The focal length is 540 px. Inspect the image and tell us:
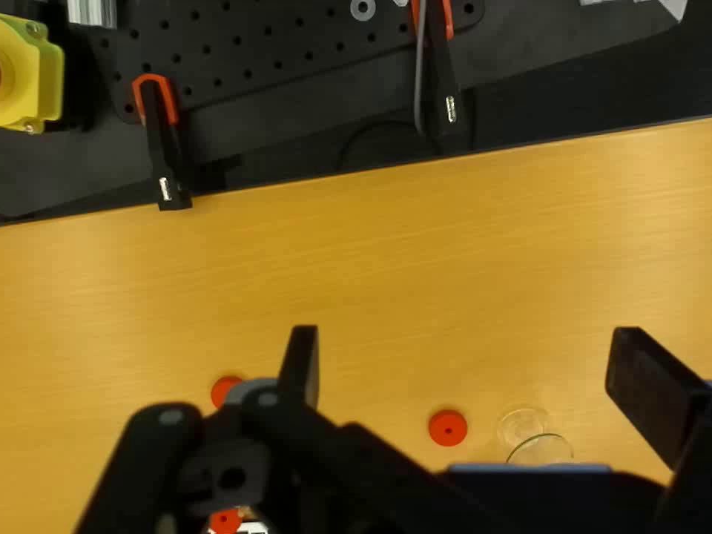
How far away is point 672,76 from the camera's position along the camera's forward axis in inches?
41.99

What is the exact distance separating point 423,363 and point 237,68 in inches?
12.09

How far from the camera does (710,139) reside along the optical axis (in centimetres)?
44.0

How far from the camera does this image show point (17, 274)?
50.6 cm

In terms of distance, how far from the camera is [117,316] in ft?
1.69

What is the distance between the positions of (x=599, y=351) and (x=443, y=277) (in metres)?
0.16

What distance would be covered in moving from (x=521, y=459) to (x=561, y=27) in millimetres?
380

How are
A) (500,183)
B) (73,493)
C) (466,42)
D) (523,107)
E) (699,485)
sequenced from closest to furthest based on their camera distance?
(699,485), (466,42), (500,183), (73,493), (523,107)

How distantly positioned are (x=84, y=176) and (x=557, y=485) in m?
0.49

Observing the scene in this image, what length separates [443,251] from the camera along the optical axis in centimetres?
48.0

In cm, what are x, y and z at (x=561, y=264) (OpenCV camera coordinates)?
(18.2, -0.2, 47.9)

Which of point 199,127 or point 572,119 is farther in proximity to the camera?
point 572,119

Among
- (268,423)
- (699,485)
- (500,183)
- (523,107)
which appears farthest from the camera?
(523,107)

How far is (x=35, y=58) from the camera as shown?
1.281 feet

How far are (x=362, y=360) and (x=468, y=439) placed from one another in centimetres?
13.6

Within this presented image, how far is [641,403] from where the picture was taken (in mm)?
140

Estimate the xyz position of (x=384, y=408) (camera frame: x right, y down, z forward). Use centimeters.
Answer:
(2.8, 13.9, 53.2)

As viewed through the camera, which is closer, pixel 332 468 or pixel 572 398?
pixel 332 468

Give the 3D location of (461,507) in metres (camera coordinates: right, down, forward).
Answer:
(0.015, 0.033, 0.075)

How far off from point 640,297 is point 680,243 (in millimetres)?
56

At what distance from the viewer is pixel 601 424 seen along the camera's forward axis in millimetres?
527

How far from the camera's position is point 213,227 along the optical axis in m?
0.48

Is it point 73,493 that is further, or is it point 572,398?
point 73,493
